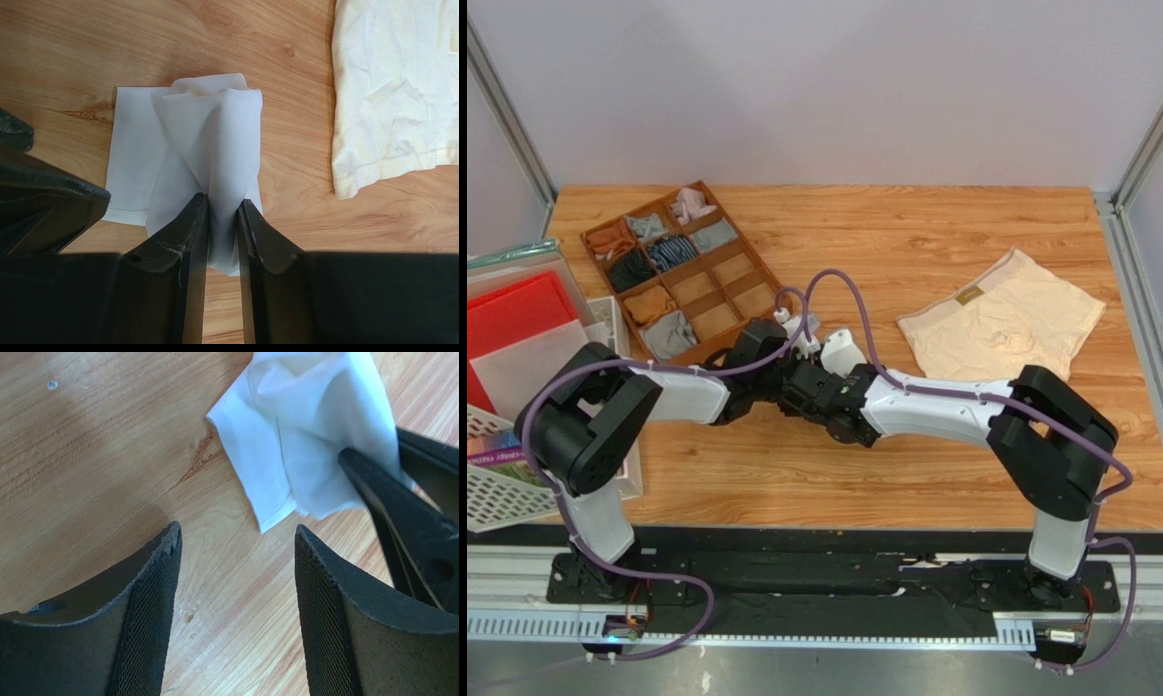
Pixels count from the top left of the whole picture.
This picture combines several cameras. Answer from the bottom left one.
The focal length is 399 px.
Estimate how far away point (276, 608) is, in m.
0.21
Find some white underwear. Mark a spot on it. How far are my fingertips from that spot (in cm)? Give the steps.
Where the fingertips would meet: at (236, 533), depth ~ 14.9 cm
White underwear: at (301, 414), depth ~ 16.0 cm
Ahead = object depth - fingertip depth = 16.0 - 14.9 = 1.1 cm
Right of the fingertips ~ 2.6 cm
Down from the fingertips ~ -4.6 cm
Total distance = sqrt(ahead**2 + right**2 + down**2) = sqrt(1.1**2 + 2.6**2 + (-4.6)**2) = 5.4 cm
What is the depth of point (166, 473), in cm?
14.5
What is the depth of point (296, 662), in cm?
23.4
